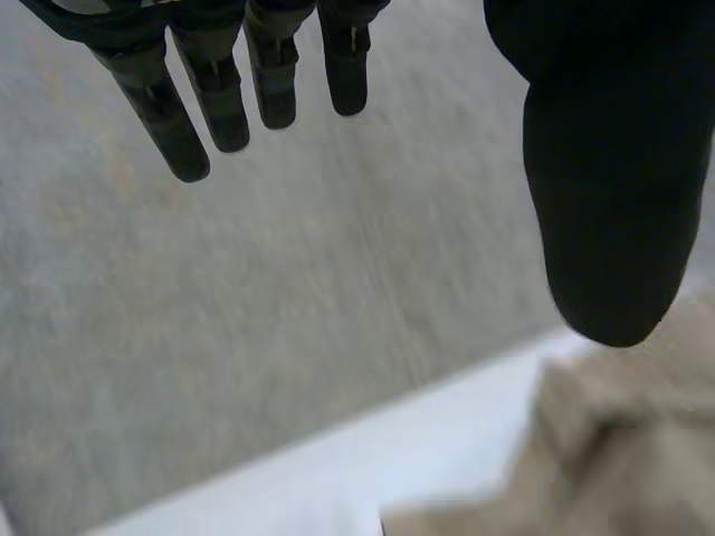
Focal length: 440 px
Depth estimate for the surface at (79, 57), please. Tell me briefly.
The distance from the camera to the surface at (79, 57) is 57.4 centimeters.
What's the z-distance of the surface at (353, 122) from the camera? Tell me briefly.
Along the camera's viewing axis, the surface at (353, 122) is 66.0 centimeters out.
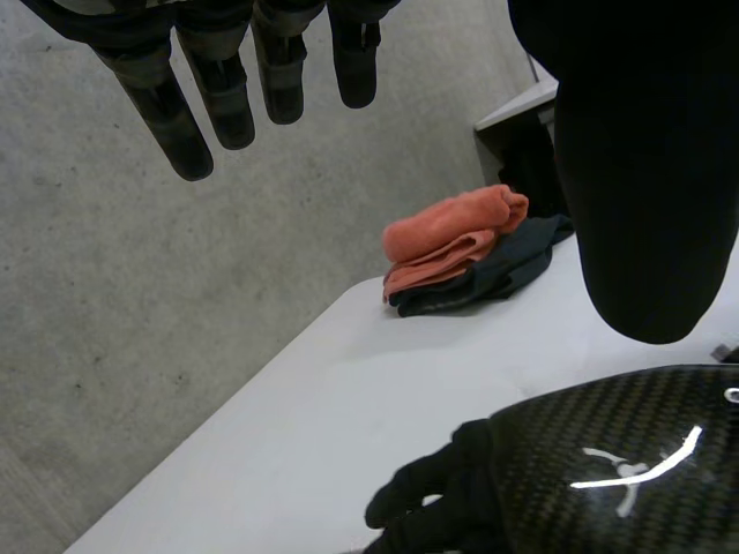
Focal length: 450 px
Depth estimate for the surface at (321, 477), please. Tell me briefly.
The distance from the camera to the surface at (321, 477) is 42.8 centimeters.
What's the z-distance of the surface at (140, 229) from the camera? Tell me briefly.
Along the camera's viewing axis, the surface at (140, 229) is 67.2 centimeters out.
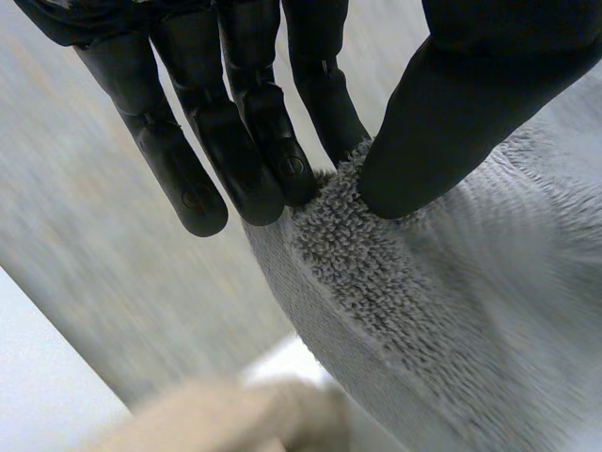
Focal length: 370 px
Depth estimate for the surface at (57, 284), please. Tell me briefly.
The distance from the camera to the surface at (57, 284) is 59.3 centimeters.
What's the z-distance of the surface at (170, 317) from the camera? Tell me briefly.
Along the camera's viewing axis, the surface at (170, 317) is 62.9 centimeters out.
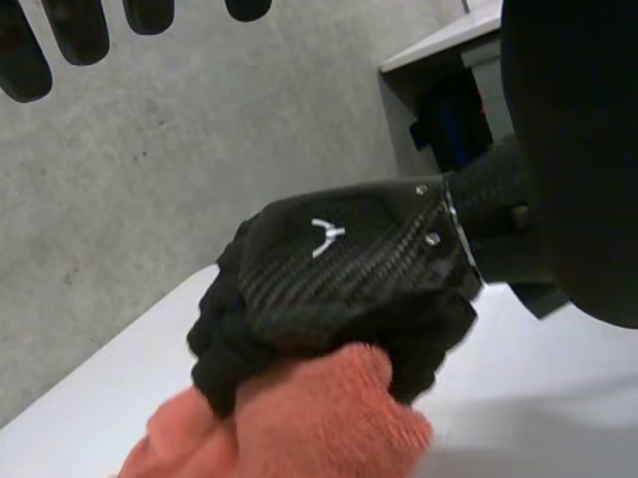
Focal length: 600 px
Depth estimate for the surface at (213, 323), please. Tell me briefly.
The distance from the camera to the surface at (213, 323) is 26.8 centimeters.
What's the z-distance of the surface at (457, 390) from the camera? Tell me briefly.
Along the camera's viewing axis, the surface at (457, 390) is 41.1 centimeters out.
